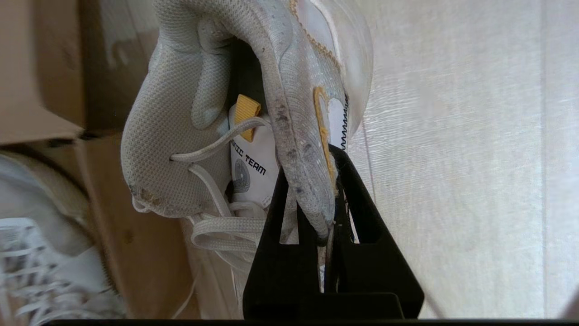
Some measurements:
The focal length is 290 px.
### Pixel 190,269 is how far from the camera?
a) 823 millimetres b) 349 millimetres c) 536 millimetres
b) 349 millimetres

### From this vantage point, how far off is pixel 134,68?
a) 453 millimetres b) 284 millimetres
b) 284 millimetres

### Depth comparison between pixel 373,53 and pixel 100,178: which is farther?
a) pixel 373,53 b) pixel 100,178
a) pixel 373,53

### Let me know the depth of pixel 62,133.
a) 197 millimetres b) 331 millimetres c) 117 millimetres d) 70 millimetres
a) 197 millimetres

